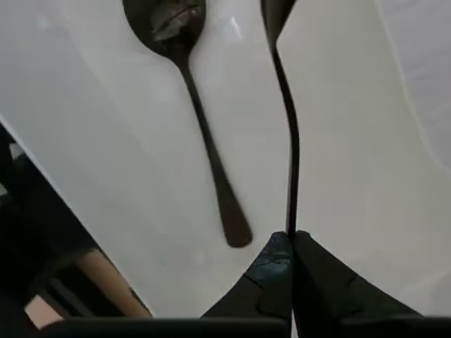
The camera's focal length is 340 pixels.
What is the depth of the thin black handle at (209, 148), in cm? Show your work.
Real span ≈ 11.6 cm
Edge pixels: (181, 63), (242, 246)
Span in pixels = √((242 − 181)² + (246 − 63)²) = 193 px
Depth = focal length × real span / span in pixels = 340 × 11.6 / 193 = 20.4 cm
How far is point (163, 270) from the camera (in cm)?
22.0
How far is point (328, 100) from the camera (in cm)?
19.2
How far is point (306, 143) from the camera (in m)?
0.20
